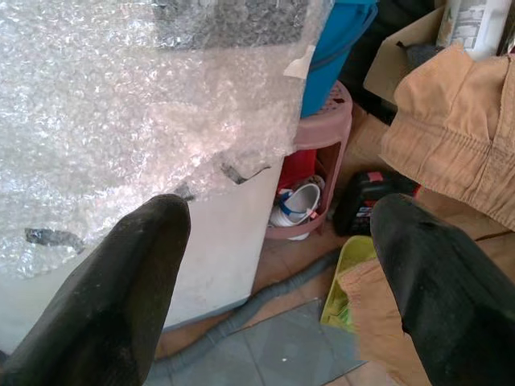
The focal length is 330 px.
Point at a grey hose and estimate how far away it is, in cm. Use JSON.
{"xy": [183, 358], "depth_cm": 80.5}
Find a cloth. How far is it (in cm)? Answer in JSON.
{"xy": [449, 138], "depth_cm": 21.0}
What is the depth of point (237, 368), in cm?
81.5
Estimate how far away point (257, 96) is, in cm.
35.9
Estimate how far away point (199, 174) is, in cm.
37.2
